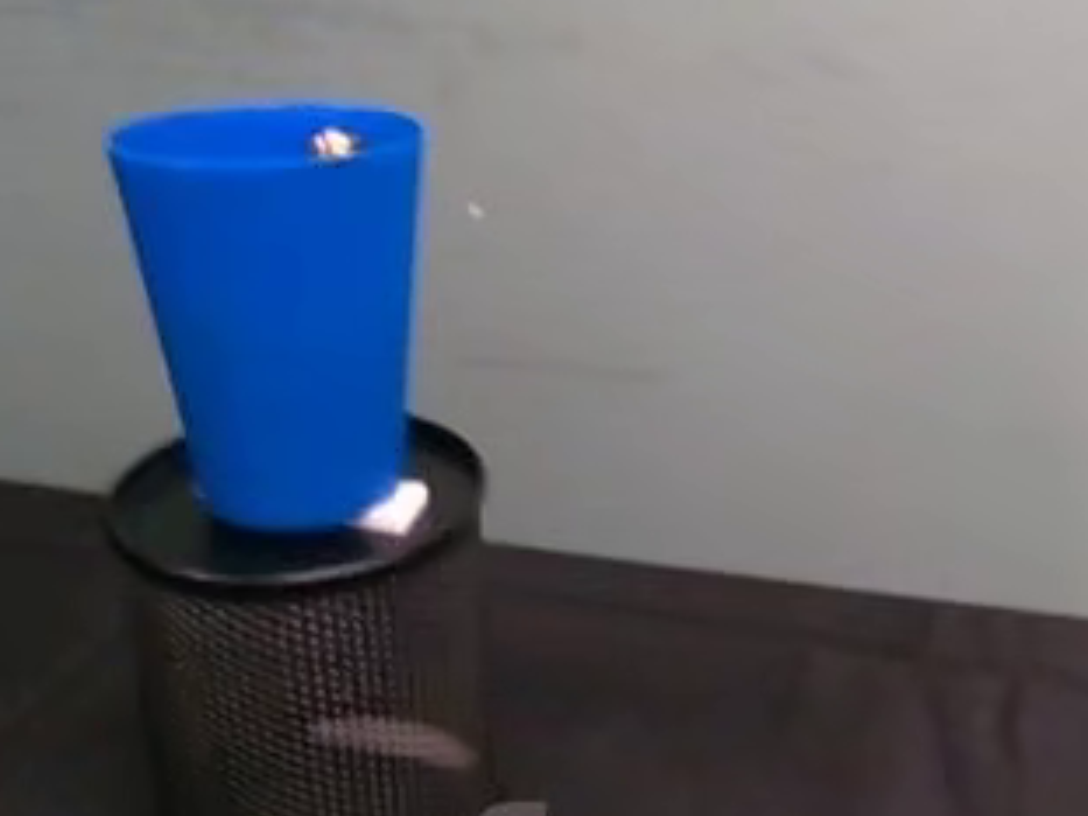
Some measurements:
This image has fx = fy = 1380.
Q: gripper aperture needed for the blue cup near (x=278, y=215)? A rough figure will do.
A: 0.05m
